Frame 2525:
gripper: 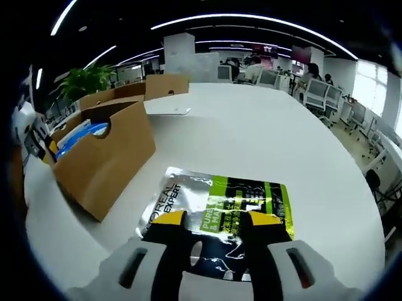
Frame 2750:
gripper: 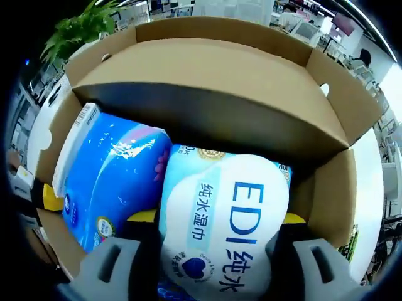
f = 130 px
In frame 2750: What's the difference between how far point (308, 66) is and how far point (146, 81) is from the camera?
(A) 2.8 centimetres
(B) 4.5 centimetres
(B) 4.5 centimetres

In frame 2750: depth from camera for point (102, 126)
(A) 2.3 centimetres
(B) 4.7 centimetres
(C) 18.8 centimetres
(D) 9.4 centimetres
(D) 9.4 centimetres

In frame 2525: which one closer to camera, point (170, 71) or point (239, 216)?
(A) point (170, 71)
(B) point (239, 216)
(B) point (239, 216)

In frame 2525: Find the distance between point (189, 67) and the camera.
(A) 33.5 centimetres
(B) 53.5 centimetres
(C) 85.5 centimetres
(C) 85.5 centimetres

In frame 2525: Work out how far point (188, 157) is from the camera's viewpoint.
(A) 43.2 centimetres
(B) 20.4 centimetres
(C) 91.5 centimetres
(B) 20.4 centimetres

